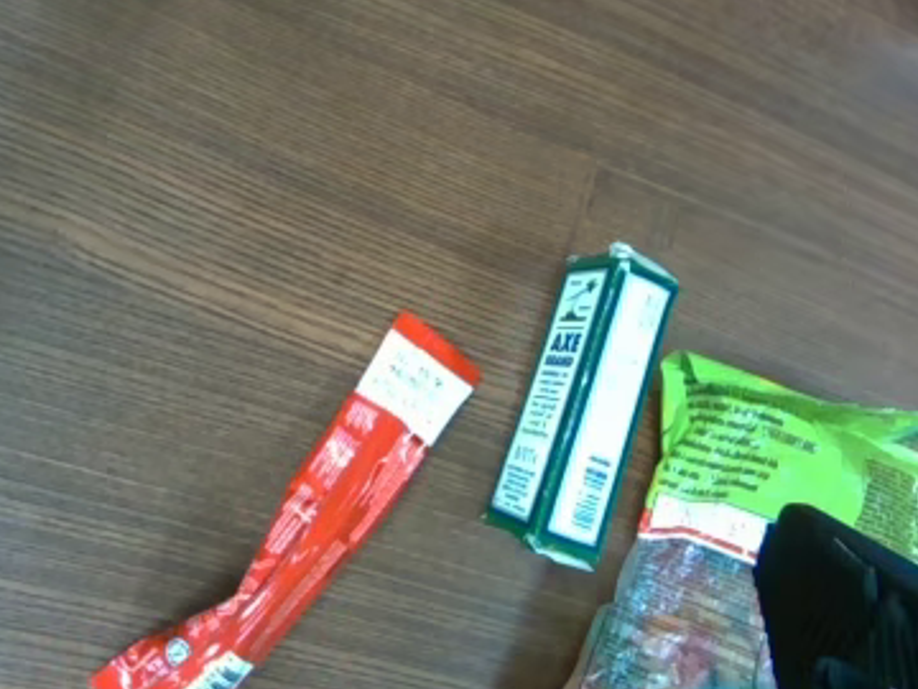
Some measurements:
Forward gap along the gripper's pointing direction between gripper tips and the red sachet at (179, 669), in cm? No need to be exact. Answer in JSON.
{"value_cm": 9}
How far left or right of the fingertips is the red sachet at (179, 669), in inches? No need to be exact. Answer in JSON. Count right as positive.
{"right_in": -2}
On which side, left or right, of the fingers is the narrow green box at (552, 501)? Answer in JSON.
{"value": "right"}
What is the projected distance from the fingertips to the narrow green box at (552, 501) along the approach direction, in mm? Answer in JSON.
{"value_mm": 124}
